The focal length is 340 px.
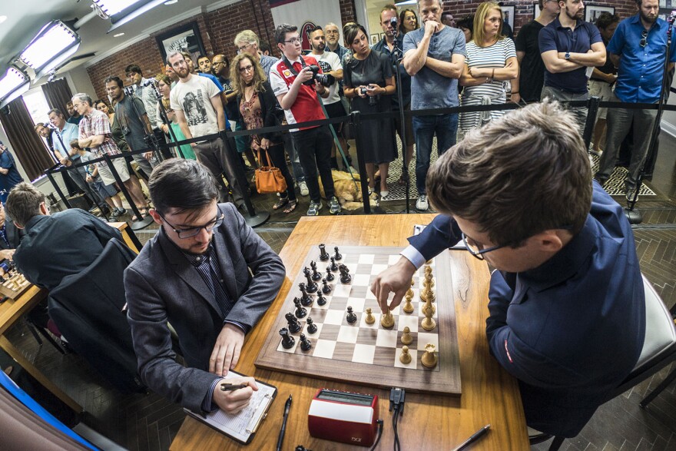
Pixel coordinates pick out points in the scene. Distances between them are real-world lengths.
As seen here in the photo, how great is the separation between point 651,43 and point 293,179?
4203 millimetres

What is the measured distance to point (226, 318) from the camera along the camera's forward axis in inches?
54.0

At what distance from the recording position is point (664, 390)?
185 cm

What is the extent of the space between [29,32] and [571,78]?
770cm

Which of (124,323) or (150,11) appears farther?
(150,11)

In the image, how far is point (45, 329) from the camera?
2.95 metres

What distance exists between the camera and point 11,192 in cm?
207

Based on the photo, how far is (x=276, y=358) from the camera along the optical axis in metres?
1.18

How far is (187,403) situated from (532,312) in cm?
106

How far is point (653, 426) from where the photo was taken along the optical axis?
171 centimetres

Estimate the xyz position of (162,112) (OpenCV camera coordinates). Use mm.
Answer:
(-1898, -1221, 3648)

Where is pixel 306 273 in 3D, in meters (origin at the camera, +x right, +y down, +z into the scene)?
(-0.14, 0.21, 1.48)

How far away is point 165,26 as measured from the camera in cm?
923

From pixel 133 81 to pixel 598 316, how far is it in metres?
7.78

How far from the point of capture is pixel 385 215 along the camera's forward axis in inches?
75.4

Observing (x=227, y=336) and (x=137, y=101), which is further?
(x=137, y=101)

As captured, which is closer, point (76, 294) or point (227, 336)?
point (227, 336)

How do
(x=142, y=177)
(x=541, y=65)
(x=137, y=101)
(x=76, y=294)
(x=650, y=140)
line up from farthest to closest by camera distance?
(x=142, y=177) → (x=137, y=101) → (x=541, y=65) → (x=650, y=140) → (x=76, y=294)

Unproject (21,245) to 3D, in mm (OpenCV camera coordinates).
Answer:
(-1827, 115, 1950)

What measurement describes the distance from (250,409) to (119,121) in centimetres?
536

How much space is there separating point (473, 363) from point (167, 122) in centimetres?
388

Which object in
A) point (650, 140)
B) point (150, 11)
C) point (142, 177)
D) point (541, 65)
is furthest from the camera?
point (150, 11)

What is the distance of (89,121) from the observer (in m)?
4.64
